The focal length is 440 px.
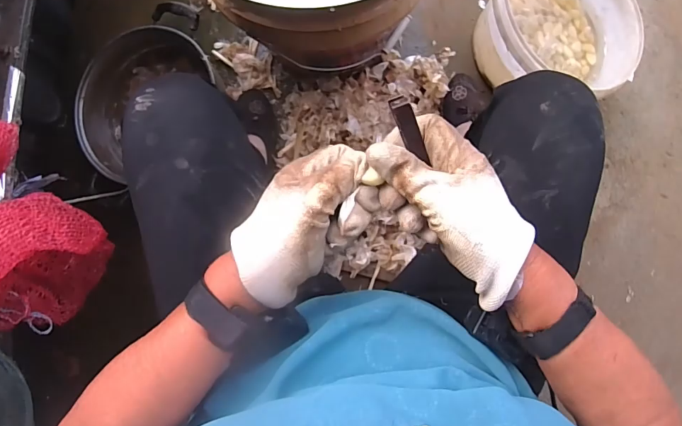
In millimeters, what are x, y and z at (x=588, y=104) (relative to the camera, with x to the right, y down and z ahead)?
(230, -94, 342)

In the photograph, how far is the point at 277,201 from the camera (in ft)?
0.97

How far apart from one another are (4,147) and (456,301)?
1.551 feet

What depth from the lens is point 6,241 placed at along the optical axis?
0.29 m

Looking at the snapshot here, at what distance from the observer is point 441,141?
0.29 meters

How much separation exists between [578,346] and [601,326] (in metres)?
0.02

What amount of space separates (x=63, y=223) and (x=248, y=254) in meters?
0.22

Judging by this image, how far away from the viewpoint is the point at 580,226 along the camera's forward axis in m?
0.37

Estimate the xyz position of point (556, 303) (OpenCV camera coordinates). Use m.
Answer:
(0.150, 0.062, 0.269)

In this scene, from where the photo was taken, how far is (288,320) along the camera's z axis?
0.35 m

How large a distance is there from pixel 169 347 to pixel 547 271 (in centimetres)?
27.0

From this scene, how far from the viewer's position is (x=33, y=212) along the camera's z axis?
0.34m

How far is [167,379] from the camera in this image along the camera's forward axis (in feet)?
0.91

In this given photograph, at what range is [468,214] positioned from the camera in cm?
27.1

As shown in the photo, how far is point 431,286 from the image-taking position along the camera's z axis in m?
0.42

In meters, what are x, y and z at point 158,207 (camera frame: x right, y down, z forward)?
(-0.162, -0.004, 0.365)
